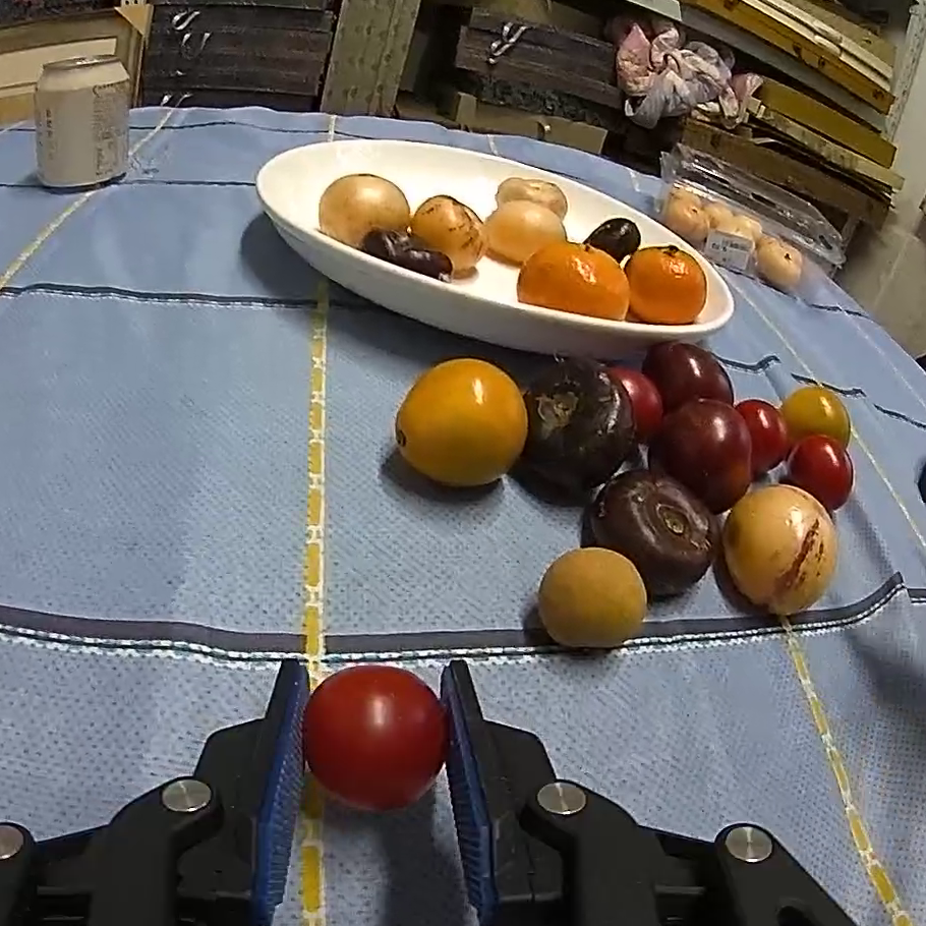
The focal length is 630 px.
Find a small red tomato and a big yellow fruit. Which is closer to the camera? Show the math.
Small red tomato: at (374, 725), depth ≈ 10.6 cm
Big yellow fruit: at (460, 421), depth ≈ 17.5 cm
Depths: 10.6 < 17.5
Answer: small red tomato
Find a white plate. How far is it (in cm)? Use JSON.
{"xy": [476, 306], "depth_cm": 21.2}
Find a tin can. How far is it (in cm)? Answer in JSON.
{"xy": [80, 96], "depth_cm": 29.1}
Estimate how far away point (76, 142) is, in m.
0.313
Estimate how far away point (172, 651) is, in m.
0.144
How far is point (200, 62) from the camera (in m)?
1.026
